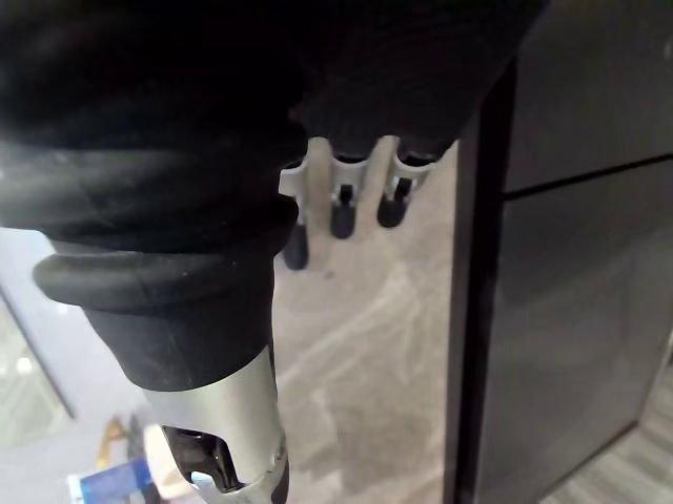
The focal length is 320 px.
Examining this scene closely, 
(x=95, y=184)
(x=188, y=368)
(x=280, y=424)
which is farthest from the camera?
(x=280, y=424)

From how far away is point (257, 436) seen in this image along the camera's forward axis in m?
0.08

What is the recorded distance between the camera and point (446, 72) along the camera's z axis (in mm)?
62

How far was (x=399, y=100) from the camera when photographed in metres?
0.07

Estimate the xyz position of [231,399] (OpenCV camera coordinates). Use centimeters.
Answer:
(-2.2, 3.1, 7.2)

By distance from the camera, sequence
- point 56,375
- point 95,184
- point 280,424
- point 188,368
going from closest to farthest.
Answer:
point 95,184 → point 188,368 → point 280,424 → point 56,375

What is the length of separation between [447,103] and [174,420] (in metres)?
0.10

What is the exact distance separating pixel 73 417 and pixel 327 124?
2.626 feet

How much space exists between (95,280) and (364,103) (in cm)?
6.2

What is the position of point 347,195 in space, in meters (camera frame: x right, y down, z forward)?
(0.011, -0.037, 0.168)

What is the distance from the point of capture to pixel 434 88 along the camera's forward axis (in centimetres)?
6.6

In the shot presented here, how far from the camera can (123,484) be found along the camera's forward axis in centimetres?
41.2

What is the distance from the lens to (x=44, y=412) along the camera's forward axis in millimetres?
586

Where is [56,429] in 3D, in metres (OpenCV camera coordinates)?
(-0.522, 0.319, 0.603)

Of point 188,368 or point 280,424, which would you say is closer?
point 188,368

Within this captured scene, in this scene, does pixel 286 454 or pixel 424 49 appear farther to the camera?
pixel 286 454

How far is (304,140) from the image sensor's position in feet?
0.20

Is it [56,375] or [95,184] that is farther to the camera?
[56,375]

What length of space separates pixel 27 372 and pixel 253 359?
2.387 feet

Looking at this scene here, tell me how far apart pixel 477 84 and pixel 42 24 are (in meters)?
0.07

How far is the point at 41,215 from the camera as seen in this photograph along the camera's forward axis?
4.6 centimetres

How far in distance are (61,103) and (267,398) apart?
0.232 feet

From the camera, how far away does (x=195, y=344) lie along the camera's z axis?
2.50 inches
